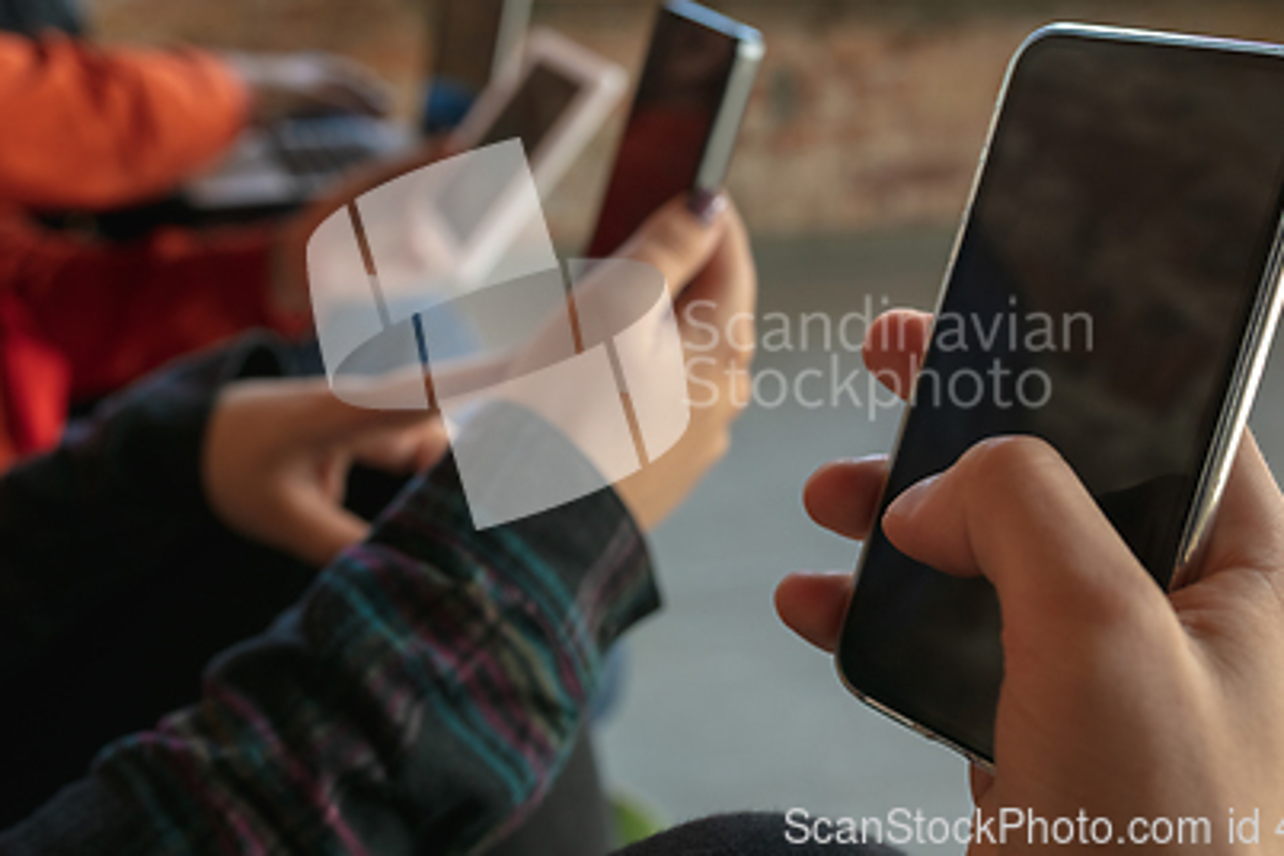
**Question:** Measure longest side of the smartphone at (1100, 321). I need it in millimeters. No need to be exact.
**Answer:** 155

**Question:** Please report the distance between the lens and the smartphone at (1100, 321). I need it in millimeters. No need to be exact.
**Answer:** 396

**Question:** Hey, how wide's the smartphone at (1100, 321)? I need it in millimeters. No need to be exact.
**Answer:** 69

